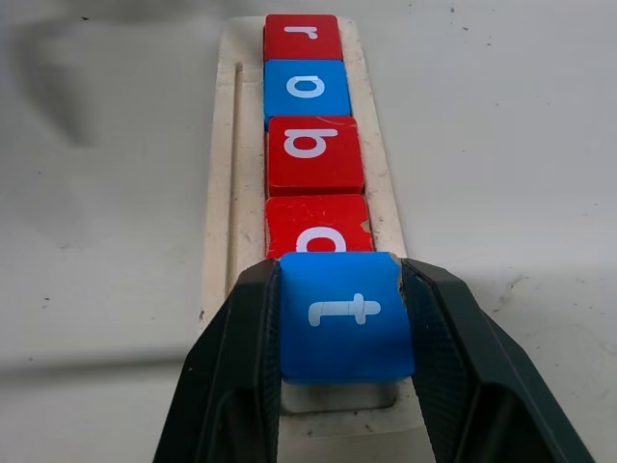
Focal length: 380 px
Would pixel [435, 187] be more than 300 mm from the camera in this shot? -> No.
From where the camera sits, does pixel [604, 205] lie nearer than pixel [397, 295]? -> No.
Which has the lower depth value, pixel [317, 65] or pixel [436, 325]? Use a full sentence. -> In the comparison between pixel [317, 65] and pixel [436, 325], the closer to the camera is pixel [436, 325].
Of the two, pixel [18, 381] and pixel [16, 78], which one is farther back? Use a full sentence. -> Of the two, pixel [18, 381] and pixel [16, 78], the farther is pixel [16, 78].
